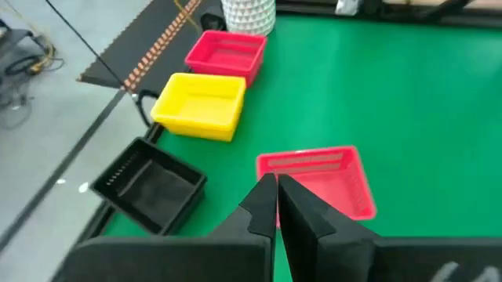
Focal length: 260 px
nearest to tool tip (the yellow basket at x=198, y=108 vs the red basket at x=326, y=168) ... the red basket
end effector lateral offset to the black basket at x=150, y=184 ... left: 18.9 centimetres
depth to the black basket at x=150, y=184 ... 44.2 centimetres
